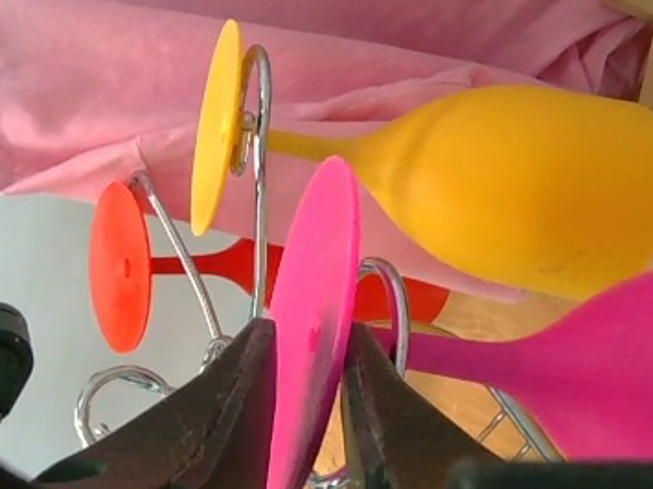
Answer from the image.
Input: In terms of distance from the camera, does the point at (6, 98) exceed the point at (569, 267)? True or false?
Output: true
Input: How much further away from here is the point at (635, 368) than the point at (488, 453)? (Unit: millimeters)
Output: 98 millimeters
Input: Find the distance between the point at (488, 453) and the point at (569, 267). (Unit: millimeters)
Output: 192 millimeters
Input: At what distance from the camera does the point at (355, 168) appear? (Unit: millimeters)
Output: 273 millimeters
